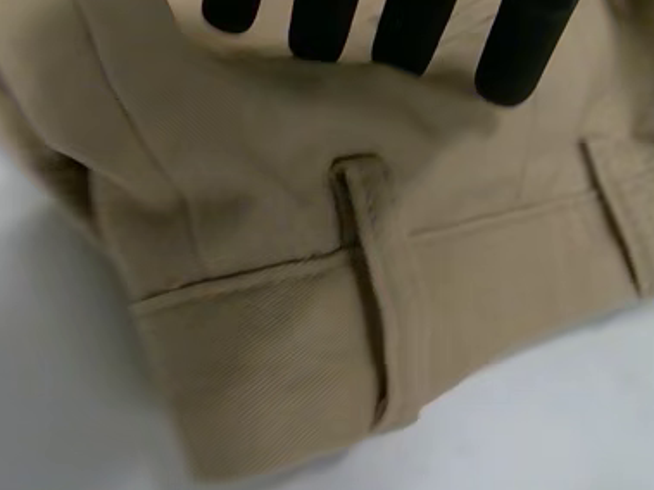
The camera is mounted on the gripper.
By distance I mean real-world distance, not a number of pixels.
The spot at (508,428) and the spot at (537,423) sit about 1.4cm from each other.
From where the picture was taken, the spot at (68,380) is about 23.0cm away.
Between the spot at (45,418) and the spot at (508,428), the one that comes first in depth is the spot at (45,418).
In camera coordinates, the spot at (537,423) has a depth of 28.9cm.
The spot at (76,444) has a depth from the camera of 22.5cm.
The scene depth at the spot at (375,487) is 25.7cm.
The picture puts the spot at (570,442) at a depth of 29.2cm.
